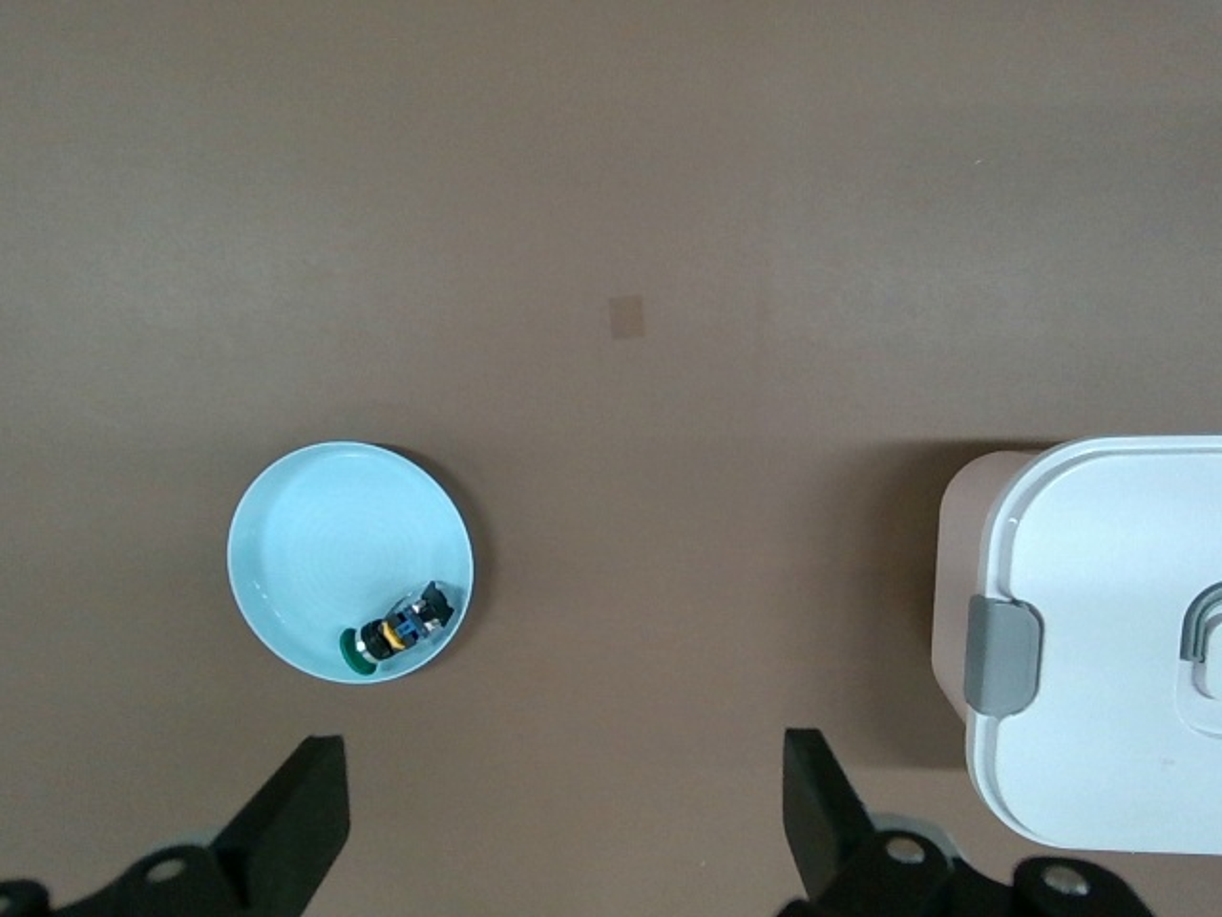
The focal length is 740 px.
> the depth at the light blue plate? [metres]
0.561
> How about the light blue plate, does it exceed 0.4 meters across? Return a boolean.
False
